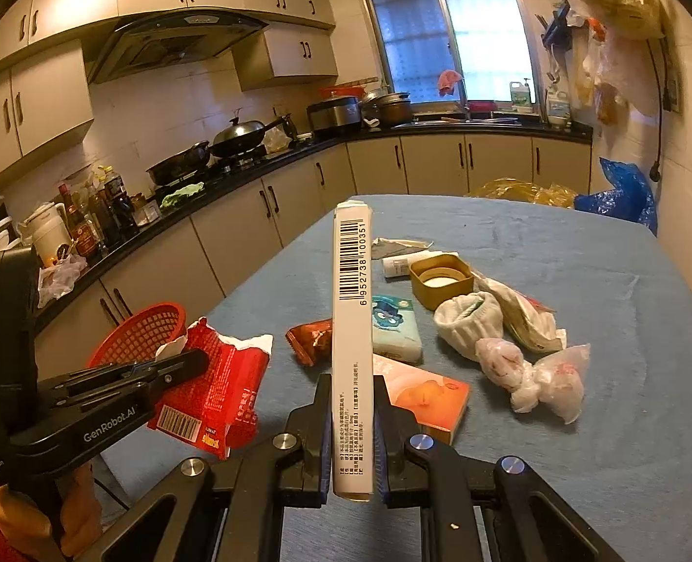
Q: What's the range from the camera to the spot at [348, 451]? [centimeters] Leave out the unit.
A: 8.3
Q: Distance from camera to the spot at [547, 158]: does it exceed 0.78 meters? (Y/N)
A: Y.
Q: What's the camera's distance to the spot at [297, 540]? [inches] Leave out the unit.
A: 5.4
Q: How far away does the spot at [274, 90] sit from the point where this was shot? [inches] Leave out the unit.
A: 70.6
